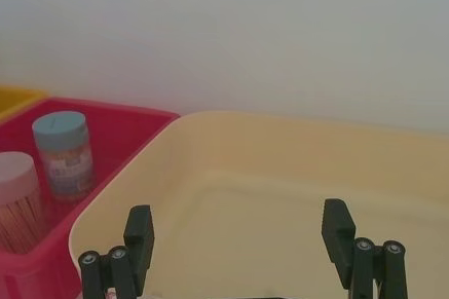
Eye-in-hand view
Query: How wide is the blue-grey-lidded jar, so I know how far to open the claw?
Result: 4.5 centimetres
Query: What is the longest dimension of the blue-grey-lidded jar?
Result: 8.8 centimetres
